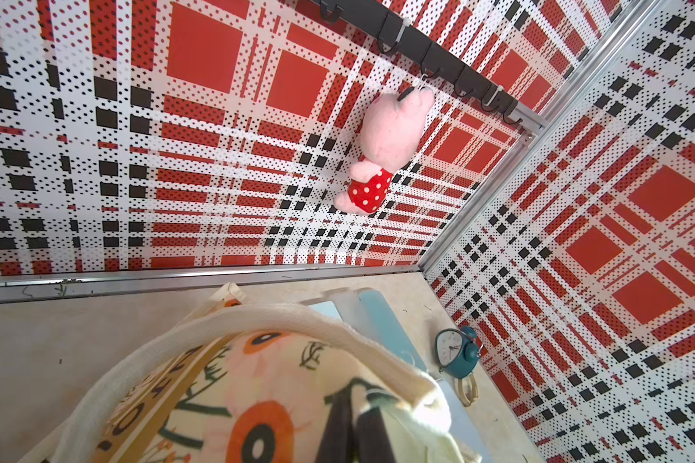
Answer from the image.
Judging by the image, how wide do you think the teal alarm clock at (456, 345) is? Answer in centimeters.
Probably around 9.5 cm.
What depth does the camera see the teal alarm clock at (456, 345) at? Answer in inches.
Somewhere near 24.7 in.
